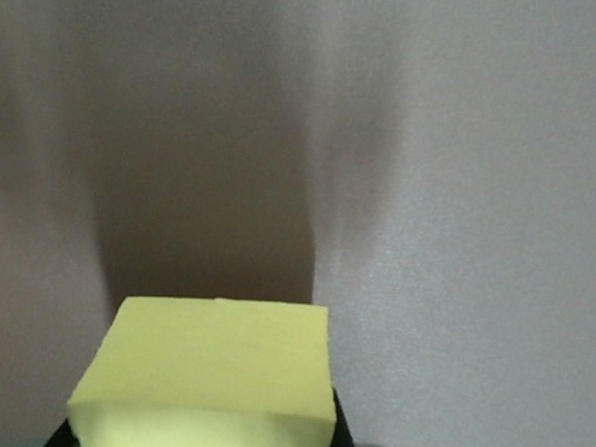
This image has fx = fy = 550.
which one closer to camera, the surface at <293, 196> or the surface at <271, 429>?
Answer: surface at <271, 429>
Let me check the distance from the surface at <142, 288> to the surface at <271, 429>. Use millimetres. Number only.
Answer: 91
What's the as-the-crow-flies distance from the surface at <311, 7> to the surface at <230, 250>, in millimetres? Number only.
Answer: 83
Can you tell how far the surface at <263, 247> is from the camera, in millimetres? Number only.
Answer: 189
Tell me the distance from the viewpoint to the surface at <230, 250>. Use millimetres. Number only.
Answer: 190
Camera-to-surface at <311, 7> range, in millimetres? Number only.
Answer: 166
does the surface at <142, 288> sit further than 110 mm away from the lens
Answer: Yes.
